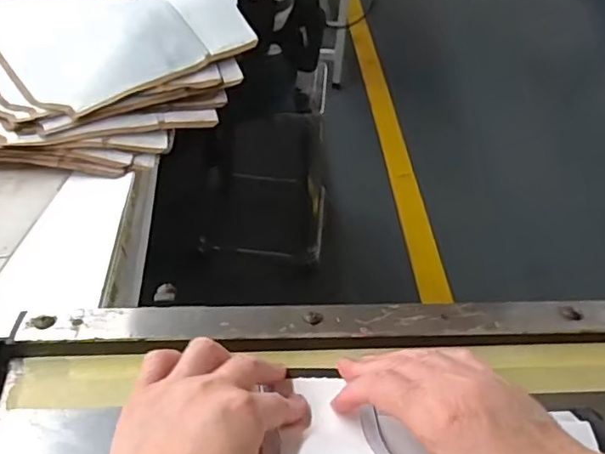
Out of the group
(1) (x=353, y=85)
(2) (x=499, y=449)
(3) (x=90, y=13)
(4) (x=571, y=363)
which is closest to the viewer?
(2) (x=499, y=449)

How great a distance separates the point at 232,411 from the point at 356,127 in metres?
2.144

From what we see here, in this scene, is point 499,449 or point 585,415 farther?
point 585,415

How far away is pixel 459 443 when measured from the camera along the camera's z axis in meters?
0.272

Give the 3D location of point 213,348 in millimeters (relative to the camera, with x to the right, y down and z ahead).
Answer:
(-51, 69, 313)

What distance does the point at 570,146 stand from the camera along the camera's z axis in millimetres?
2404

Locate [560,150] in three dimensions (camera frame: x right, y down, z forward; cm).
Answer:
(98.8, -27.3, 242.6)

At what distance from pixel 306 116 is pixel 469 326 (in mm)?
1148

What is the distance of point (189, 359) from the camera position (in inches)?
11.75

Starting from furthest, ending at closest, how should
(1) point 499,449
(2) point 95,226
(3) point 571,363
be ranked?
(2) point 95,226 > (3) point 571,363 > (1) point 499,449

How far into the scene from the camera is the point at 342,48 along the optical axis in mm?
2558

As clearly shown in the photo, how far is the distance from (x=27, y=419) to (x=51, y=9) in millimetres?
748

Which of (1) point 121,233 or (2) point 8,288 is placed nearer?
(2) point 8,288

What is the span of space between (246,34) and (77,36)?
23.7cm

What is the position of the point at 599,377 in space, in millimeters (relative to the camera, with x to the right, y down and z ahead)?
(193, 101, 387)

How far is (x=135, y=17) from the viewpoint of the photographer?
0.831 m

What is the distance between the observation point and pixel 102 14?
2.781 ft

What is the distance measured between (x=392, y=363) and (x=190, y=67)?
571mm

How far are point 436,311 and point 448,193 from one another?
2357mm

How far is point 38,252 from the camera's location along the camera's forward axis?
0.591 metres

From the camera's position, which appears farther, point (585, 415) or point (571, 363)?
point (571, 363)

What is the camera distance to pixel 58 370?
34.8 cm

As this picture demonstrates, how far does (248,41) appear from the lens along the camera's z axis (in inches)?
32.45
